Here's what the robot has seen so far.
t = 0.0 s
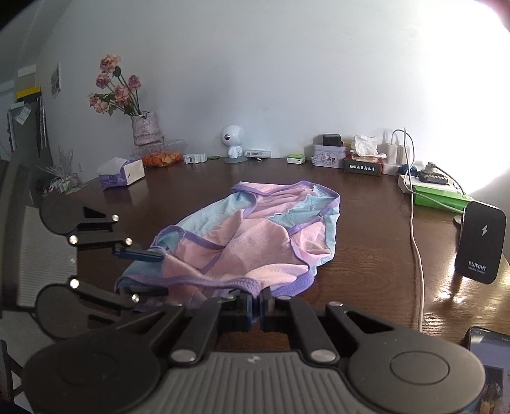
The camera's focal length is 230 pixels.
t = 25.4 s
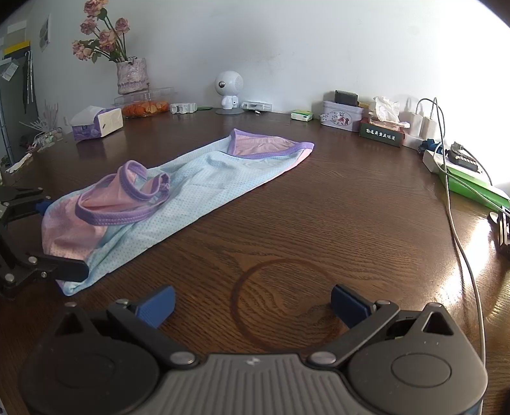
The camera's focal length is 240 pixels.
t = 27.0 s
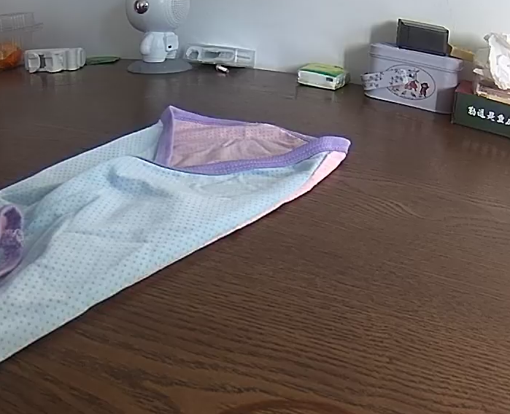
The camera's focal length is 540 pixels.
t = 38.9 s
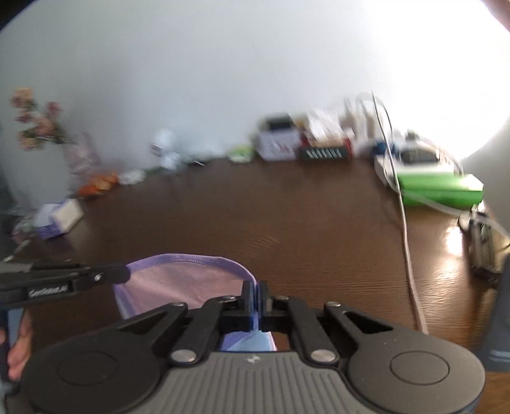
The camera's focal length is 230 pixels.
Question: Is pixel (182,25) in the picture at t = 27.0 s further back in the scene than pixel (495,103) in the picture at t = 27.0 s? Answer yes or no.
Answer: yes

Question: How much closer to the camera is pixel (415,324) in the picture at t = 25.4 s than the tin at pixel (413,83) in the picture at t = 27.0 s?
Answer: 52.5 cm

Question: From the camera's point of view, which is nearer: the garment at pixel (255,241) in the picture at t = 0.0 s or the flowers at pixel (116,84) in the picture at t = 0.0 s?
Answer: the garment

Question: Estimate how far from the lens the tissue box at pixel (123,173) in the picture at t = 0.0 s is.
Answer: 66.7 cm

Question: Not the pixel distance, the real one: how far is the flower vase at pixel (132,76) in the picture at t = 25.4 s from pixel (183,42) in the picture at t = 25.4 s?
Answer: 26.4 cm

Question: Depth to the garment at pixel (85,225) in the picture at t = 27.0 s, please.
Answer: 24.8 cm

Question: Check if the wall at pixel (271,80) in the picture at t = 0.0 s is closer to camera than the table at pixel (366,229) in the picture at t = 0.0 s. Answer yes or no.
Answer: no

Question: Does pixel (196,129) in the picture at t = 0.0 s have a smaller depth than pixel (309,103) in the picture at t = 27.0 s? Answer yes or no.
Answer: no

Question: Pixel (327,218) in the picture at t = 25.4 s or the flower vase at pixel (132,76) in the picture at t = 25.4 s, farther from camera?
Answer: the flower vase at pixel (132,76) in the picture at t = 25.4 s

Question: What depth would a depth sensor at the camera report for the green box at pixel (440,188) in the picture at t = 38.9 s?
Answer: 27.4 cm

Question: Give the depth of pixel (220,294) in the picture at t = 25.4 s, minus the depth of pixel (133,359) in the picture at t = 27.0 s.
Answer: -3.9 cm

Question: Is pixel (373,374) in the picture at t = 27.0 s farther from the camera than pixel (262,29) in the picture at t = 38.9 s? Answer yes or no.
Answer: no

